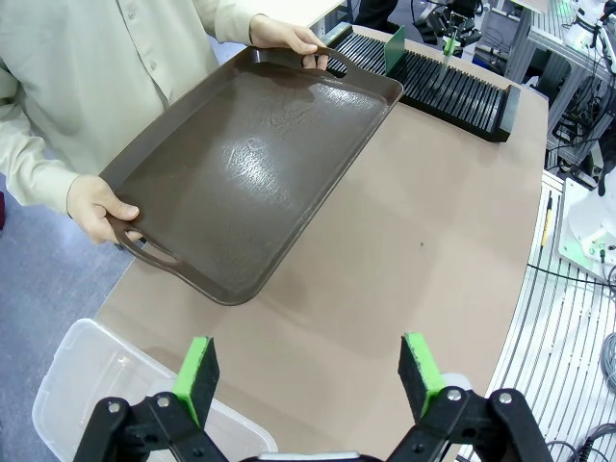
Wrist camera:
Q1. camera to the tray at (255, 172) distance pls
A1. ~0.431 m.

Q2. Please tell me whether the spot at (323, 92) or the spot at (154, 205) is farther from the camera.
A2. The spot at (323, 92).

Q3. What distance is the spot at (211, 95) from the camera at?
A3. ~0.513 m.

